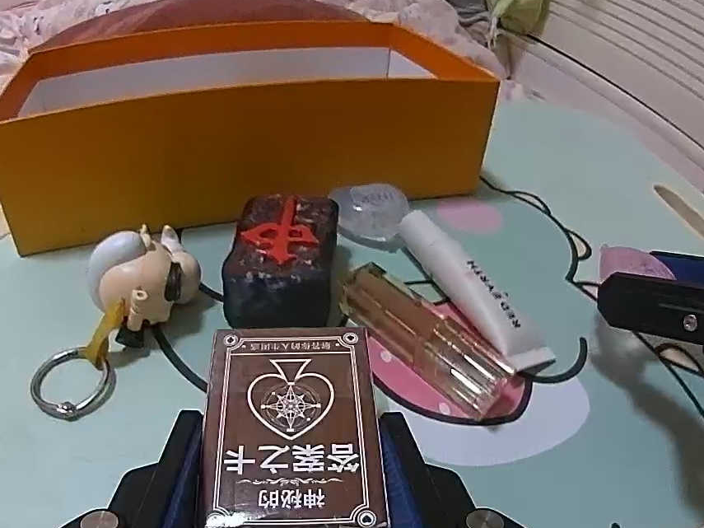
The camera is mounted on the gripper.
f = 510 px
The direct distance between the orange box seen at x=127, y=131 and the lip gloss seen at x=438, y=346 works out to 5.6 inches.
The true width of the lip gloss seen at x=438, y=346 is 0.8 inches.
The camera's distance to the lip gloss seen at x=438, y=346 comes out to 6.5 inches.
